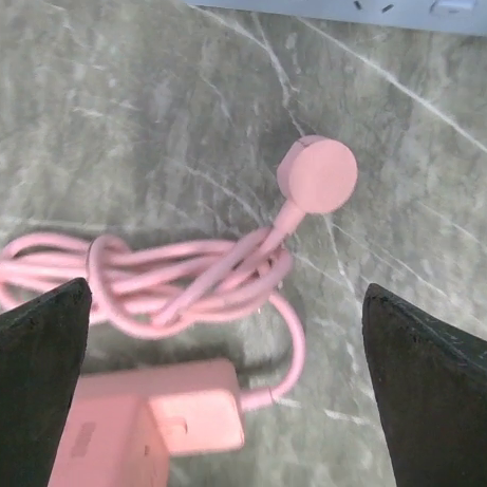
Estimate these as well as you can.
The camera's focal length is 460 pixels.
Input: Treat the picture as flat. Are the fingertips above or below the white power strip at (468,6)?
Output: below
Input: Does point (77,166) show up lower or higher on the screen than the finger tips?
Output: higher
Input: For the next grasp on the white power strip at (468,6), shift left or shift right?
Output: right
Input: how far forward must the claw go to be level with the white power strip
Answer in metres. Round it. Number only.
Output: 0.14
